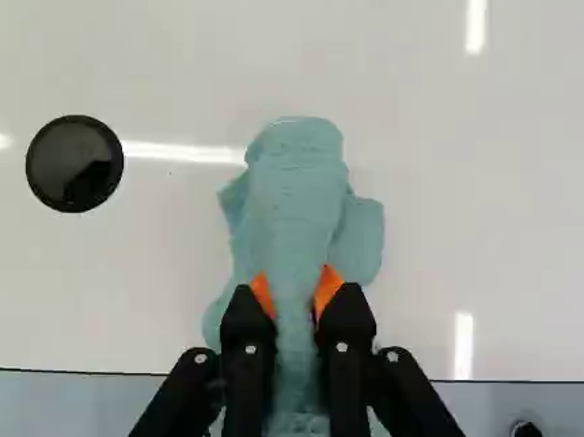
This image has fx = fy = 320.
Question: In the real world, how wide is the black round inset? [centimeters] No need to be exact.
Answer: 9

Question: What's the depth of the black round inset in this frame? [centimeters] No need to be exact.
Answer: 29

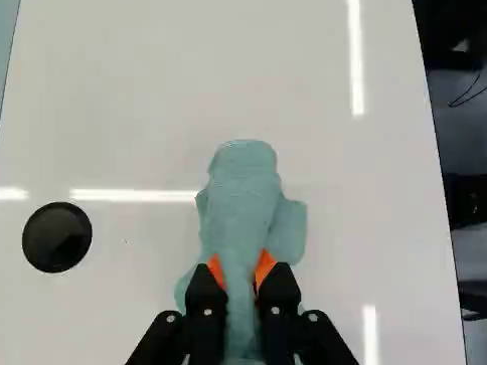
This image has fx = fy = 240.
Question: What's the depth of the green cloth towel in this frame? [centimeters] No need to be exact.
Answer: 14

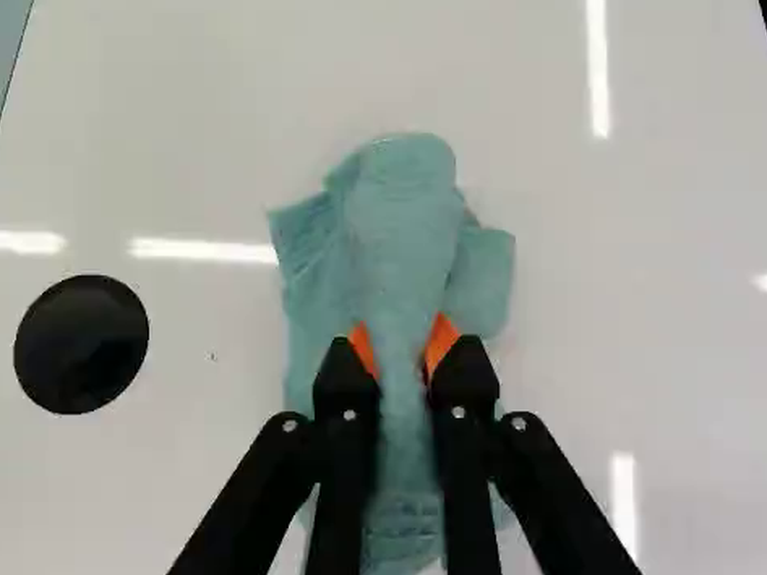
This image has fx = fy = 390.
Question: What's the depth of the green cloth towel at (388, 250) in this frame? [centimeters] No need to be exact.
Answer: 16

